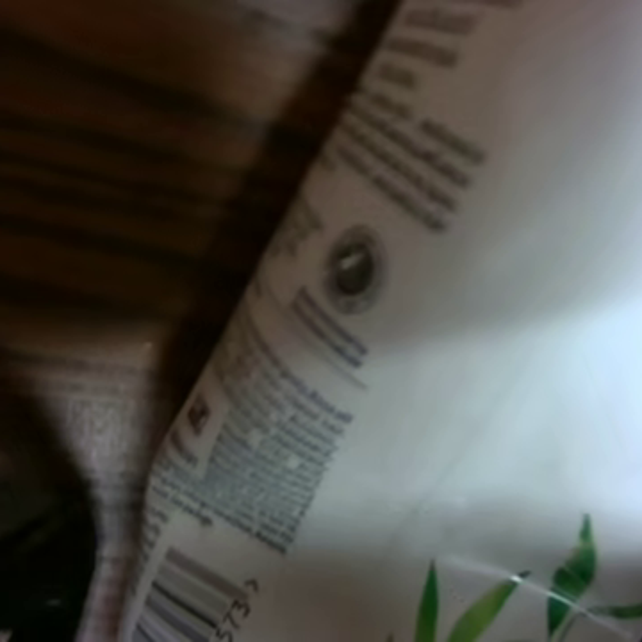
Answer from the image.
Q1. If the barcode seen at [182, 598] were spun around to face directly toward the white tube seen at [496, 321], which side of the picture would it be facing, left or right?
A1. Right.

Q2. Stretching a string straight from the camera to each, which of the barcode seen at [182, 598] or the white tube seen at [496, 321] needs less string?
A2. The white tube.

Q3. Suppose a light puff of air blows the barcode seen at [182, 598] slightly toward the camera's right. Do the barcode seen at [182, 598] and the white tube seen at [496, 321] end up closer together or further apart?
A3. Closer together.

